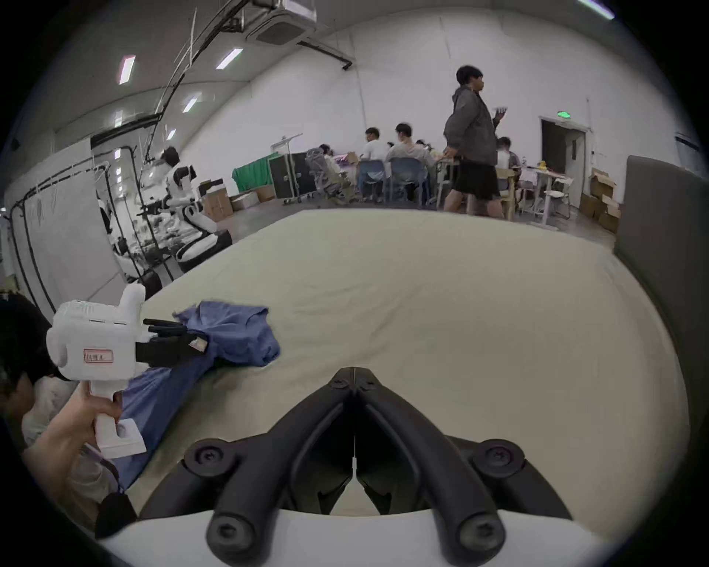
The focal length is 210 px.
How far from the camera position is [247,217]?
5.086 m

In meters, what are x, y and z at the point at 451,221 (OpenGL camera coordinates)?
(0.451, 0.291, -0.885)

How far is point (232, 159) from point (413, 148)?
342.34 inches

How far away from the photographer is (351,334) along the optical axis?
389mm

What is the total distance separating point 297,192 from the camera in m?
4.903

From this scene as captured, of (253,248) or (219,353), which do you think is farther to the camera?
(253,248)

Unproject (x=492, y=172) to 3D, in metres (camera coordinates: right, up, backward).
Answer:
(1.199, 0.967, -1.404)

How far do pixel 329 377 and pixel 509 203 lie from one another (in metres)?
2.675

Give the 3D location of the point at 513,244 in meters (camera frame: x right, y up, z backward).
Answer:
(0.581, 0.144, -0.618)

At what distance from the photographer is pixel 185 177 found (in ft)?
5.029

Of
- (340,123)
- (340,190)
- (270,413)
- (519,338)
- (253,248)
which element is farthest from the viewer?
(340,123)

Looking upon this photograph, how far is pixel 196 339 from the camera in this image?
270 millimetres

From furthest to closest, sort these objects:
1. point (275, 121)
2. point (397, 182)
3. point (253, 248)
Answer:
point (275, 121) > point (397, 182) > point (253, 248)

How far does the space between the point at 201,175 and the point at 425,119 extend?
951.4cm

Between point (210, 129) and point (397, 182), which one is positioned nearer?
point (397, 182)

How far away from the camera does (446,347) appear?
12.92 inches

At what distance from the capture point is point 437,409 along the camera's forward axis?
0.243m

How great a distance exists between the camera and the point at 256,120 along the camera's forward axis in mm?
6199

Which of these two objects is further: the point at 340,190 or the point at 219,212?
the point at 219,212

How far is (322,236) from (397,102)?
18.773ft

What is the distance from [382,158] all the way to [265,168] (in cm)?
648.8

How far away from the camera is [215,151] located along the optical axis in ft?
22.493

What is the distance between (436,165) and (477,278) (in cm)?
316.1
